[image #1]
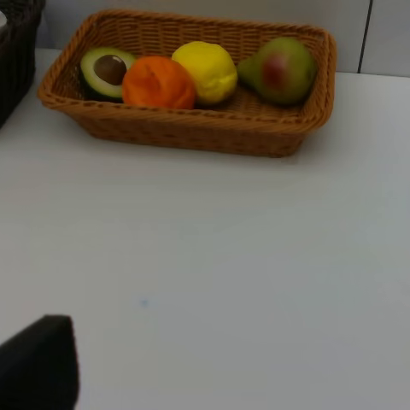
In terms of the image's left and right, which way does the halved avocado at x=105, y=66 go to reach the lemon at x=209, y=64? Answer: right
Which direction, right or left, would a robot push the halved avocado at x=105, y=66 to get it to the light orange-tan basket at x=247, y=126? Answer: right
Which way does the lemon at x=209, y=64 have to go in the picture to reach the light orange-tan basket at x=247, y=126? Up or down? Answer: down
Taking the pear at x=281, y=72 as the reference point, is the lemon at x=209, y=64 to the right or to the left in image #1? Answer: left
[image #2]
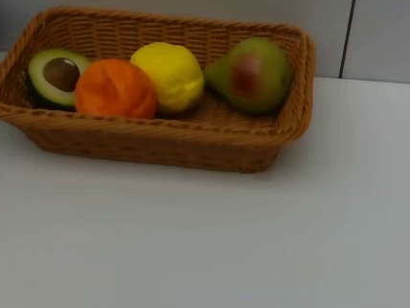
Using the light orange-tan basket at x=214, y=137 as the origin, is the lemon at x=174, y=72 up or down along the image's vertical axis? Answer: up
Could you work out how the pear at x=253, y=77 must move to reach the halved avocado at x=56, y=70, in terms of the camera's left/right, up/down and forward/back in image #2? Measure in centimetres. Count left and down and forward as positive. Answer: (+18.3, -0.4, -0.4)
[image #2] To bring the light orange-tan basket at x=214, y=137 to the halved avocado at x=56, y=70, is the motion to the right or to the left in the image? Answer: left
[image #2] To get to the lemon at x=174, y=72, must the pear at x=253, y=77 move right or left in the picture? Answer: left
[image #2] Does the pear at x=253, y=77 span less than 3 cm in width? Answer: no
